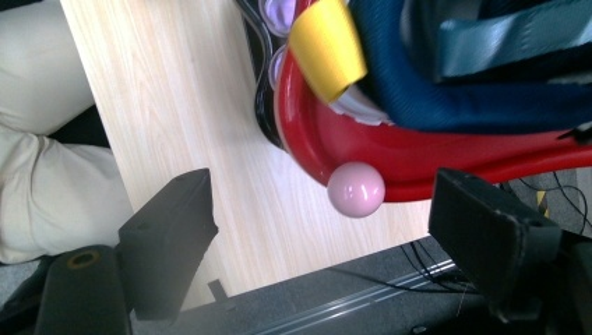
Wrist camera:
how far away is the spot at pixel [320, 193] from the camera in this shot
[centimeters] -> 52.7
Along the viewing direction, how far away is the spot at pixel [112, 126]? [centimeters] -> 45.0
Which one's further back, the spot at pixel [514, 193] or the spot at pixel [506, 274]? -> spot at pixel [514, 193]
Taking 21 cm as the threshold, is the spot at pixel [444, 205] beyond it from the camera? Reply YES or NO. -> NO
Straight-line distance, the spot at pixel [194, 288] to the spot at pixel [444, 205]? [centimeters] -> 51.7
From the camera's point of view, which is nearer: the spot at pixel [355, 277] or the spot at pixel [194, 288]? -> spot at pixel [194, 288]
How distant is the spot at pixel [112, 126] from the spot at pixel [514, 193]? [centimeters] -> 156.0
